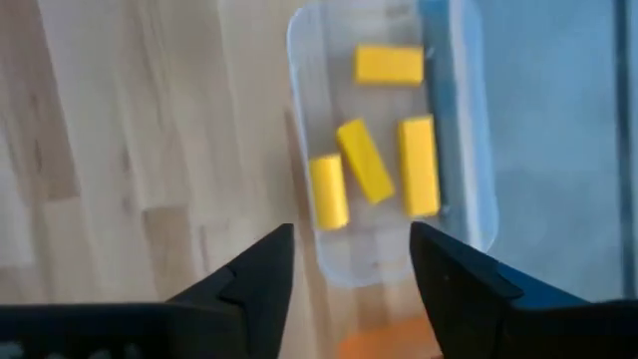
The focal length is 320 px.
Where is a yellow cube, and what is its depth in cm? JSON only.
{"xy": [389, 65], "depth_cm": 28.5}
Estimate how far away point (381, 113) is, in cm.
30.8
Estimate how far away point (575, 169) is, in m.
0.35
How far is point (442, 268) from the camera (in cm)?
8.1
